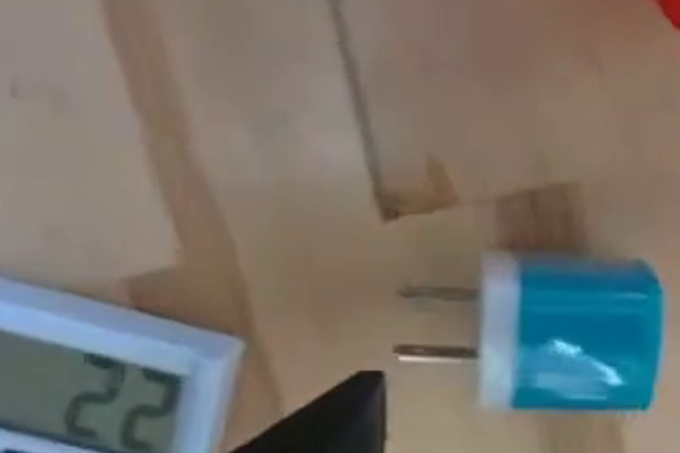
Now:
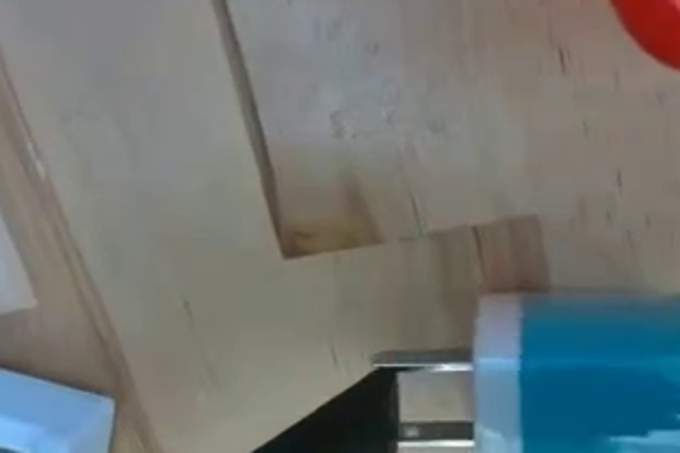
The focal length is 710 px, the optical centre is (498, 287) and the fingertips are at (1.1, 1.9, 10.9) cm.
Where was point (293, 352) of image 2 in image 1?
[385, 299]
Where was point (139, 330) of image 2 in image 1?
[264, 284]
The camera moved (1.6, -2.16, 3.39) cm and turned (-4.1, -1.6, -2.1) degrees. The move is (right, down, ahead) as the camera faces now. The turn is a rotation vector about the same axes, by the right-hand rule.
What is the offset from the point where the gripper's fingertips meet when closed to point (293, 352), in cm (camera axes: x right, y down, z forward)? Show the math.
In image 1: (385, 299)
Lens distortion: small
Corrected for the turn = (385, 299) rotated by (4.1, 1.6, 2.1) degrees = (406, 244)
Disparity in x = 406 - 293 = 113 px
Pixels from centre = 406 - 498 = -92 px
Depth = (focal length · move right - pixels from centre · move ahead) / disparity = (710 · 1.6 - (-92) · 3.39) / 113 = (1136 - (-311.88)) / 113 = 1447.88 / 113 = 12.8 cm
Right of the camera = (x - centre x) · depth / focal length = (293 - 498) · 12.8 / 710 = -3.7 cm
Down from the camera = (y - centre y) · depth / focal length = (352 - 287) · 12.8 / 710 = 1.2 cm
From the fingertips = (right, down, depth) - fingertips = (-3.7, 1.2, 12.8) - (1.1, 1.9, 10.9) = (-4.8, -0.7, 1.9) cm
Would the fingertips close on that exact spot? no
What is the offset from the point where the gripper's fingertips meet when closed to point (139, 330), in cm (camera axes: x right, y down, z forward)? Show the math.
In image 1: (264, 284)
Lens distortion: small
Corrected for the turn = (264, 284) rotated by (4.1, 1.6, 2.1) degrees = (286, 225)
Disparity in x = 286 - 139 = 147 px
Pixels from centre = 286 - 498 = -212 px
Depth = (focal length · move right - pixels from centre · move ahead) / disparity = (710 · 1.6 - (-212) · 3.39) / 147 = (1136 - (-718.68)) / 147 = 1854.68 / 147 = 12.6 cm
Right of the camera = (x - centre x) · depth / focal length = (139 - 498) · 12.6 / 710 = -6.4 cm
Down from the camera = (y - centre y) · depth / focal length = (330 - 287) · 12.6 / 710 = 0.8 cm
From the fingertips = (right, down, depth) - fingertips = (-6.4, 0.8, 12.6) - (1.1, 1.9, 10.9) = (-7.5, -1.1, 1.7) cm
Would the fingertips close on that exact spot? no
